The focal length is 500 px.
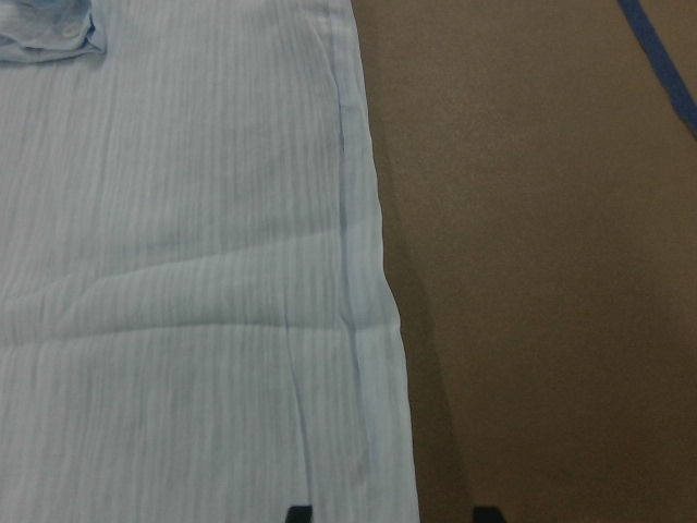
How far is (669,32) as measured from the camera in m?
0.237

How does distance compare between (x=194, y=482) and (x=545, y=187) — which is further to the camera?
(x=545, y=187)

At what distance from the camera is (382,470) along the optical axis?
16.9 cm

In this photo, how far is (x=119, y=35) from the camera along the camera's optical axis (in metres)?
0.282

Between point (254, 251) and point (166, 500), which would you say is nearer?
point (166, 500)

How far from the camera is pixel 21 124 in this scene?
0.861ft

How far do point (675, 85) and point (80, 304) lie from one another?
0.908 feet

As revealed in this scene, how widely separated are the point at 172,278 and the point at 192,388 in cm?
4.8

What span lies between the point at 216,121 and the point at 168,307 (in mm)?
97

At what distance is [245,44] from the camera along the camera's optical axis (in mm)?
266

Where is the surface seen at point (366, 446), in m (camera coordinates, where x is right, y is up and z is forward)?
(0.006, -0.064, 0.174)

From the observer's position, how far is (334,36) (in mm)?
254

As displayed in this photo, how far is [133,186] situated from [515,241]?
0.174m

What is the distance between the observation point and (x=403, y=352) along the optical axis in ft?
0.594

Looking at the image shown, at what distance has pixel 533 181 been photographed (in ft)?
0.696

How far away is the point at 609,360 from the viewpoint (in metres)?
0.178

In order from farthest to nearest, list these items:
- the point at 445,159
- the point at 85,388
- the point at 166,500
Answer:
the point at 445,159
the point at 85,388
the point at 166,500

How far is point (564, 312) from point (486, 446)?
2.26 inches

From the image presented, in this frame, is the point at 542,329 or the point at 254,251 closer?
the point at 542,329

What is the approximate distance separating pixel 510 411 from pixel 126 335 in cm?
15.1

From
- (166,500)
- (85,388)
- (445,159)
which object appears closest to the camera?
(166,500)

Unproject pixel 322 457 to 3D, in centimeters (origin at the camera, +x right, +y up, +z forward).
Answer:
(-0.9, -6.9, 17.5)

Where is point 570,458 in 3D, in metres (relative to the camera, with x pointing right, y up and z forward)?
(0.073, -0.066, 0.167)
